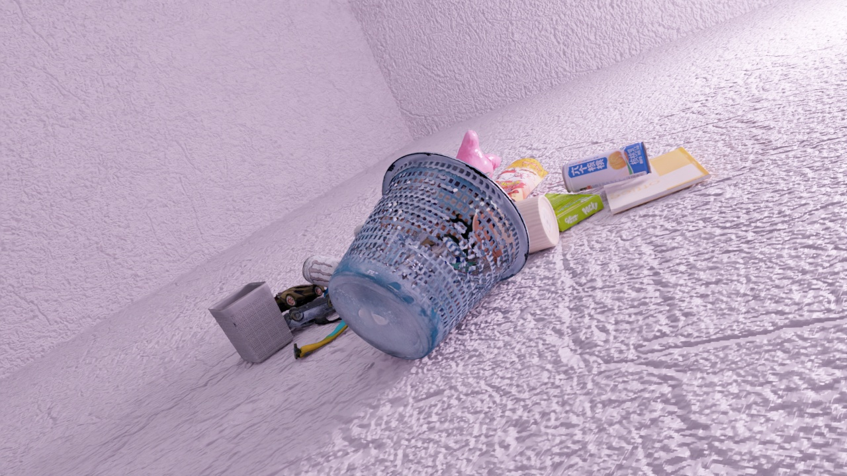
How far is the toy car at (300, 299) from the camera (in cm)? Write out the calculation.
Edge pixels: (277, 304), (323, 287)
Actual size parallel to the image plane ≈ 9.6 cm
Size in the image = √((323 − 277)² + (304 − 287)²) = 49 px
Focal length ≈ 610 px
Depth = focal length × actual size / size in the image = 610 × 9.6 / 49 = 119.5 cm
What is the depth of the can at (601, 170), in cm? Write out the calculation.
Edge pixels: (563, 180), (647, 156)
Actual size parallel to the image plane ≈ 14.2 cm
Size in the image = √((647 − 563)² + (180 − 156)²) = 87 px
Depth = focal length × actual size / size in the image = 610 × 14.2 / 87 = 99.6 cm
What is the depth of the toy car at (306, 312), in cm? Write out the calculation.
Edge pixels: (287, 325), (332, 305)
Actual size parallel to the image plane ≈ 8.9 cm
Size in the image = √((332 − 287)² + (325 − 305)²) = 49 px
Depth = focal length × actual size / size in the image = 610 × 8.9 / 49 = 110.8 cm
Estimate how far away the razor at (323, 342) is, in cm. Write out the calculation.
Edge pixels: (294, 353), (347, 325)
Actual size parallel to the image plane ≈ 9.5 cm
Size in the image = √((347 − 294)² + (353 − 325)²) = 60 px
Depth = focal length × actual size / size in the image = 610 × 9.5 / 60 = 96.6 cm
